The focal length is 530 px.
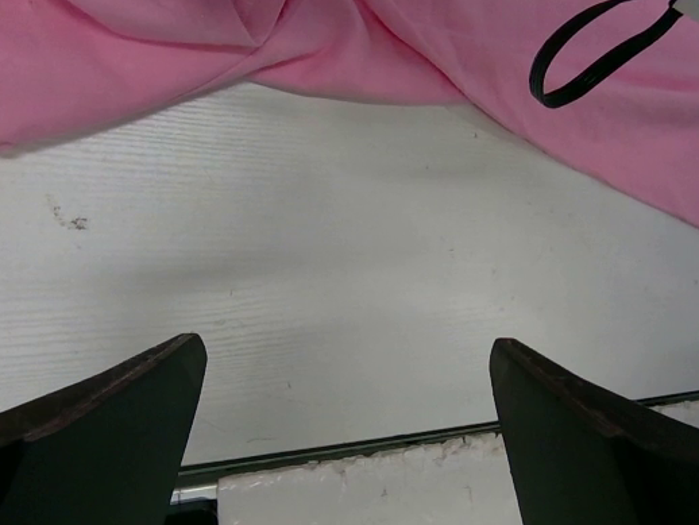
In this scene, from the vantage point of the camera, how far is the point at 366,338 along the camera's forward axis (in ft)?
1.062

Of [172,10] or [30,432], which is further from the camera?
[172,10]

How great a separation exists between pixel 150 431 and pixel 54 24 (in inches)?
8.28

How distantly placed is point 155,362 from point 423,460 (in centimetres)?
26.7

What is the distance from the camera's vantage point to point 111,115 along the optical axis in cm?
26.2

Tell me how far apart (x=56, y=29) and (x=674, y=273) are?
0.428m

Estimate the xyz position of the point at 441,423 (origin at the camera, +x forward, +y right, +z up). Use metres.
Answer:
(0.348, 0.062, -0.108)

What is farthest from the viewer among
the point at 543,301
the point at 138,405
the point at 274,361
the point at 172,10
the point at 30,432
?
the point at 543,301

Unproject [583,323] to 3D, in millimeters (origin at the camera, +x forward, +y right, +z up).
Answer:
(375, 170, -44)

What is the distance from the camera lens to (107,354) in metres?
0.279

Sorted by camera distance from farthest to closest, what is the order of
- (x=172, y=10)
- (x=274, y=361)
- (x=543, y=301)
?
(x=543, y=301), (x=274, y=361), (x=172, y=10)

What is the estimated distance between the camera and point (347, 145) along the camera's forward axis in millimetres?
306

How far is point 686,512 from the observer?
5.9cm

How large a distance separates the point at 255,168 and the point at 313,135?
0.123 ft

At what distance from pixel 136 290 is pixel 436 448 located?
0.214m

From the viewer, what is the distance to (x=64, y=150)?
10.34 inches

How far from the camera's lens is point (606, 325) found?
38.3cm

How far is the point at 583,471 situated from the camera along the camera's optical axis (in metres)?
0.087

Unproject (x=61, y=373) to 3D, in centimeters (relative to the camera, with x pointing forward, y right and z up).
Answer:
(27.3, -14.9, -5.7)

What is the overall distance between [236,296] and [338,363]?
7.4 cm

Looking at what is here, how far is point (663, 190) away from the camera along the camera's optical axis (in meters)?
0.383

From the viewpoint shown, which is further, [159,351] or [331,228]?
[331,228]

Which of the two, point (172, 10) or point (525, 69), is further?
point (525, 69)
